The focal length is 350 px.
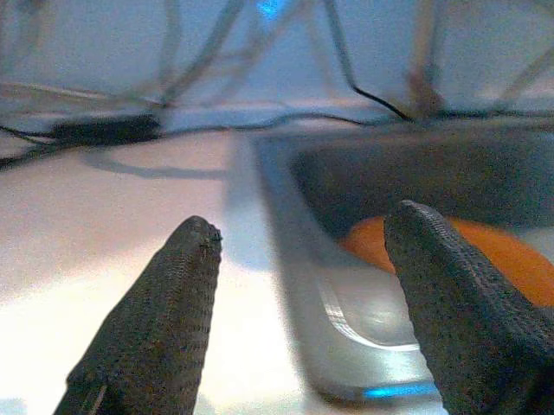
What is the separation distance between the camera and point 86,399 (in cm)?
5.2

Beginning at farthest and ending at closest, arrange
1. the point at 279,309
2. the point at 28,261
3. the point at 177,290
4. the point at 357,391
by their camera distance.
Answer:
the point at 28,261
the point at 279,309
the point at 357,391
the point at 177,290

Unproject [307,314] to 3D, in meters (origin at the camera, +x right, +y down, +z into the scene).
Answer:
(0.014, 0.052, 0.170)

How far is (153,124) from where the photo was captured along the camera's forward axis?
49.3cm

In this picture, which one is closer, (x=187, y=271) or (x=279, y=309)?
(x=187, y=271)

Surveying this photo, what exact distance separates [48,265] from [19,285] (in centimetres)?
2.1

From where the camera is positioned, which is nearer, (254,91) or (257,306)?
(257,306)

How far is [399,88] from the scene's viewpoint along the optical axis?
547 mm

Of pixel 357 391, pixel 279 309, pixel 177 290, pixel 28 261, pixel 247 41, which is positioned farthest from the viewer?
pixel 247 41

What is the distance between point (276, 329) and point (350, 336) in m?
0.034

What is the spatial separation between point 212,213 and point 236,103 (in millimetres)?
300

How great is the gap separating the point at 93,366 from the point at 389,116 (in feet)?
1.852

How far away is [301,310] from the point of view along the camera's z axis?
0.569 feet

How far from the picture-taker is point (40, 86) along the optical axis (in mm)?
477

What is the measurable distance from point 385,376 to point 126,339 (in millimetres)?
112

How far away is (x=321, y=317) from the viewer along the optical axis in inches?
6.61

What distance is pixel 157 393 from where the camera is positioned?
0.060 metres

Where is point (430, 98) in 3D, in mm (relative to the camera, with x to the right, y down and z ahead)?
(211, -152, 482)

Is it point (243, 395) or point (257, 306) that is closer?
point (243, 395)

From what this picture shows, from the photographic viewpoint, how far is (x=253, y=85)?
52.7cm

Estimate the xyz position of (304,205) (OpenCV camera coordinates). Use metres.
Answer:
(0.021, -0.002, 0.292)

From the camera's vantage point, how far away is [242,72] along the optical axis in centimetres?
51.5

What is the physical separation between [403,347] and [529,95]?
637mm
